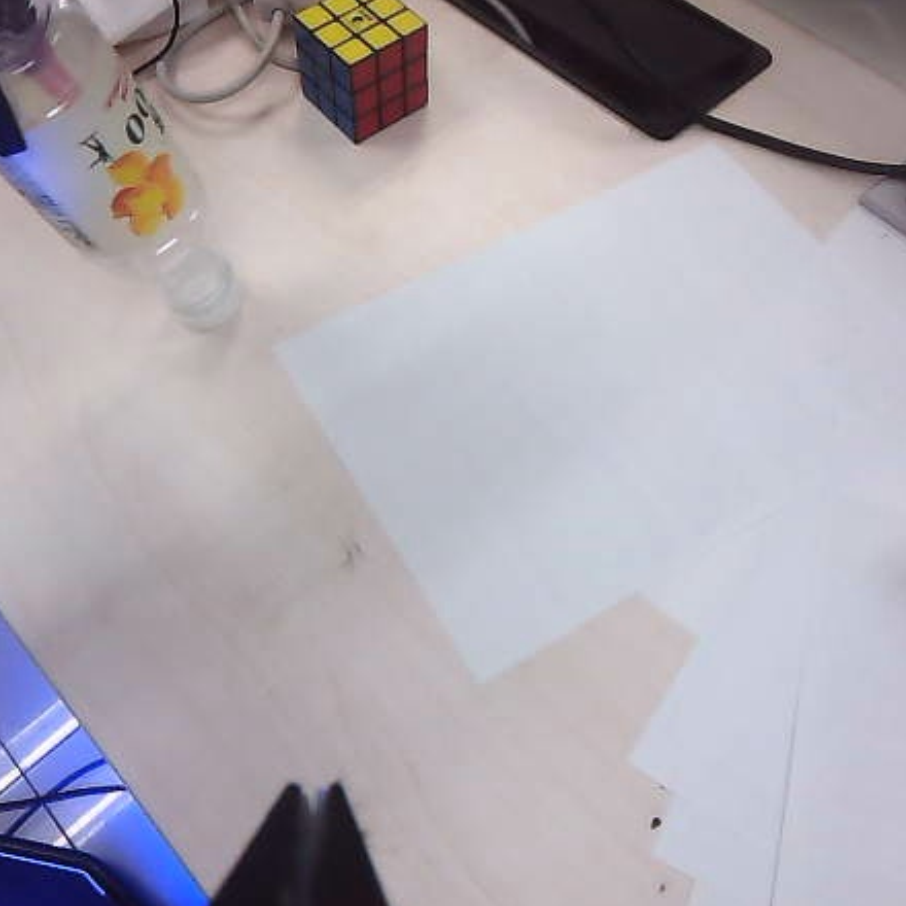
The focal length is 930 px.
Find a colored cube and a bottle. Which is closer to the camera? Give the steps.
Colored cube: pixel (361, 44), depth ≈ 53.8 cm
Bottle: pixel (101, 167), depth ≈ 37.0 cm
Comparison: 37.0 < 53.8
Answer: bottle
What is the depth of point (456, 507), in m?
0.46
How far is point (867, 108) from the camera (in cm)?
58.8
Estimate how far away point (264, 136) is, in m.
0.58
